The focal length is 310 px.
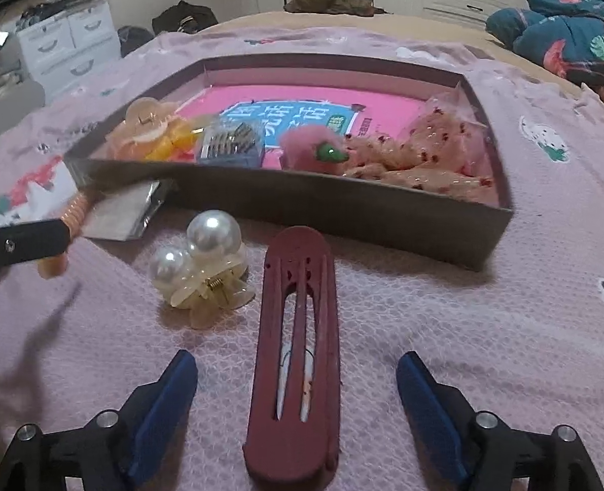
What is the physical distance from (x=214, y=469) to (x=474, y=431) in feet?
0.276

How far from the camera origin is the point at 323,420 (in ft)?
0.281

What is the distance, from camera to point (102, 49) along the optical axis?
109.9 cm

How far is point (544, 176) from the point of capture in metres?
0.187

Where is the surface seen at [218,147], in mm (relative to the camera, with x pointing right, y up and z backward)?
(-56, 67, -199)

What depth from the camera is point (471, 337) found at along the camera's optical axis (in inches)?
4.43

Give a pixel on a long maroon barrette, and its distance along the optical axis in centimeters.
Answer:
[297, 354], 11.2 centimeters

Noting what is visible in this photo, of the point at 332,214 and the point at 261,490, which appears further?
the point at 332,214

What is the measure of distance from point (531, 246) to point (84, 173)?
0.998ft

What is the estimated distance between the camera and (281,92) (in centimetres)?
30.6

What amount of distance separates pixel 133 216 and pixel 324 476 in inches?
5.99

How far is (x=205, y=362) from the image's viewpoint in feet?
0.374

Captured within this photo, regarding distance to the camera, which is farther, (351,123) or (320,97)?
(320,97)

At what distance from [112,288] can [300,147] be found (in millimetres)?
125

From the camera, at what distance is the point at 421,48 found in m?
0.425

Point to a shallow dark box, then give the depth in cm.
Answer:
[351, 207], 14.2 cm

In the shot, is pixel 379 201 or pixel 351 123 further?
pixel 351 123

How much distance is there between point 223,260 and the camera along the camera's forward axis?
120 millimetres

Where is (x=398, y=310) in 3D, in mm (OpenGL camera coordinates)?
(41, -27, -126)
